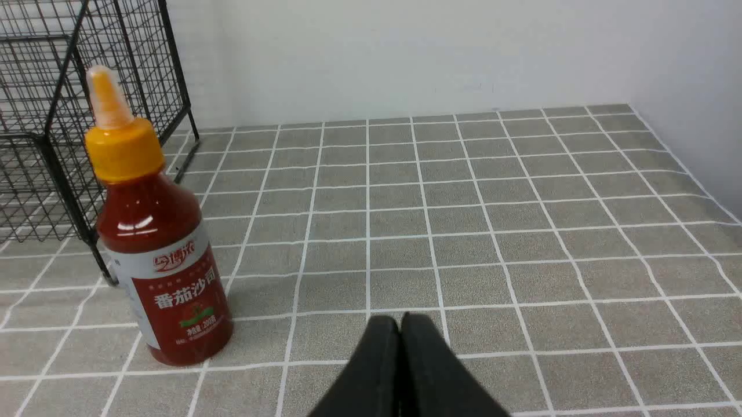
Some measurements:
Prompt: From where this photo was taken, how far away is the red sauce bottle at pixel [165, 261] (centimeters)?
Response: About 27.5 centimeters

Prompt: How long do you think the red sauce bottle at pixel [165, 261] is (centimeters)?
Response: About 17.6 centimeters

